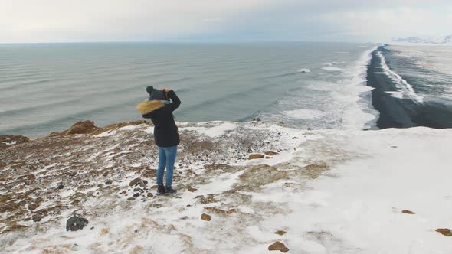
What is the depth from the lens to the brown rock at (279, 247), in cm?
477.7
